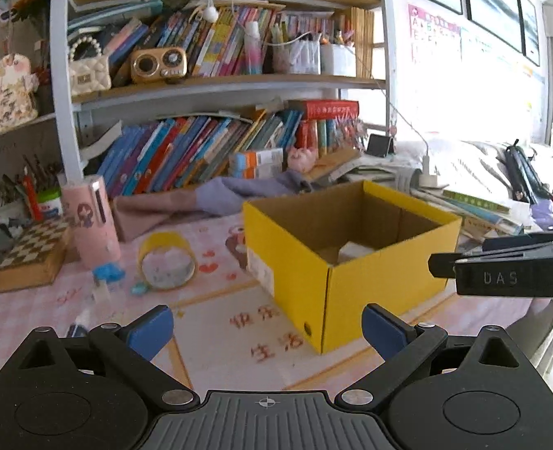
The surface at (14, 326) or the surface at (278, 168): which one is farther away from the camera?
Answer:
the surface at (278, 168)
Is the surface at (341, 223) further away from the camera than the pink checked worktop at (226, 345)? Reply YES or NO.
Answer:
YES
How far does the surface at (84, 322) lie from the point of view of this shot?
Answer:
33.3cm
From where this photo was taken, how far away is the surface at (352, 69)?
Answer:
82.3cm
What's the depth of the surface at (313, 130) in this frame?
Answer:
96.1cm
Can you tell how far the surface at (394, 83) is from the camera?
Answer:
88.6cm
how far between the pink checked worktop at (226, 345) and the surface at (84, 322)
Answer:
19.6cm
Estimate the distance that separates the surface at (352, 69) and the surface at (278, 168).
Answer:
38.5cm
